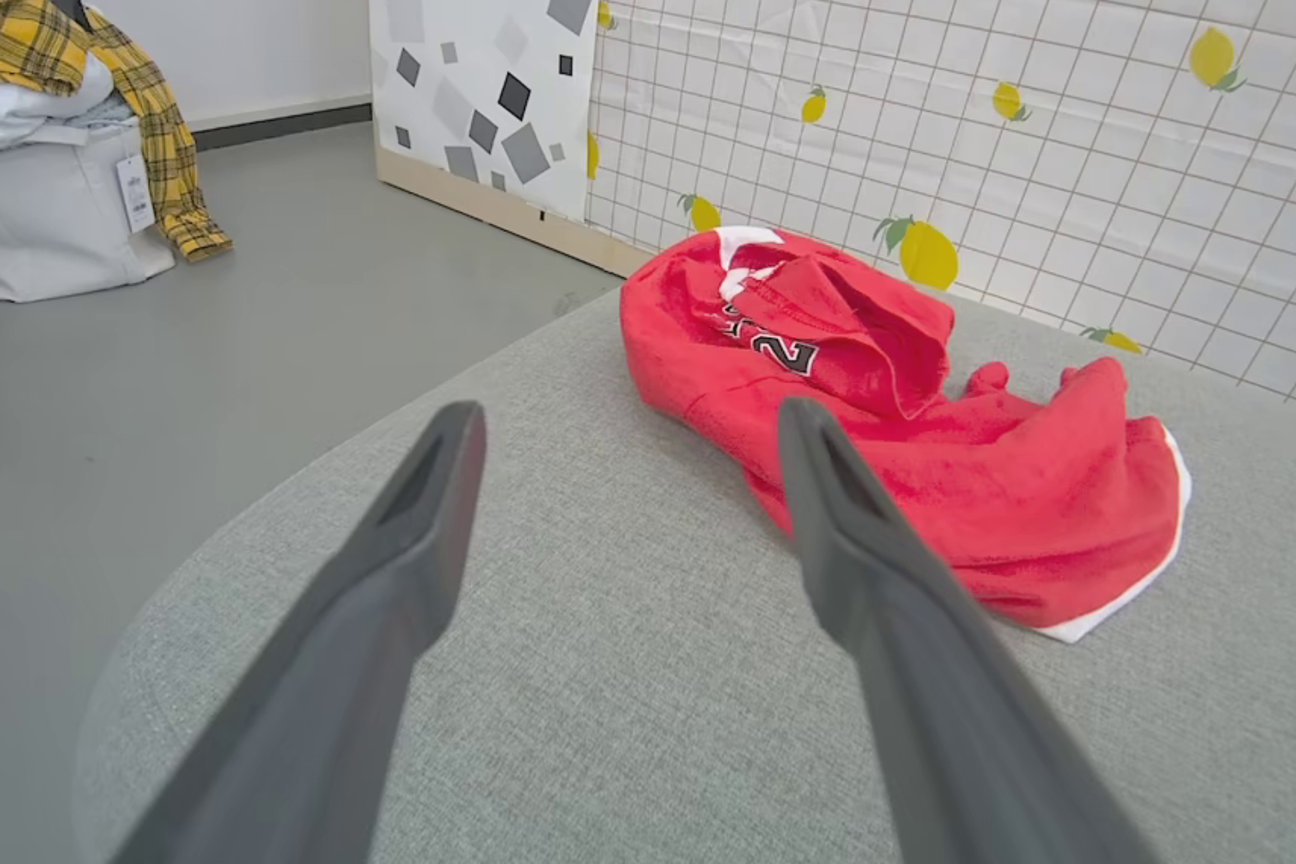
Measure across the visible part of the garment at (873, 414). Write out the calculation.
True size ≈ 24.0 cm
Opposite edges: (621, 313), (1178, 536)
Apparent size = √((1178 - 621)² + (536 - 313)²) = 600 px
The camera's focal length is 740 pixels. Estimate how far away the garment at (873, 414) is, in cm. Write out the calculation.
Depth = focal length × true size / apparent size = 740 × 24.0 / 600 = 29.6 cm
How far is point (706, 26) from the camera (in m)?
1.029
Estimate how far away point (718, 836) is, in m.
0.200
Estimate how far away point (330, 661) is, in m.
0.067
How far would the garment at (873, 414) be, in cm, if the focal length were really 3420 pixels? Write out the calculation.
Depth = focal length × true size / apparent size = 3420 × 24.0 / 600 = 136.8 cm
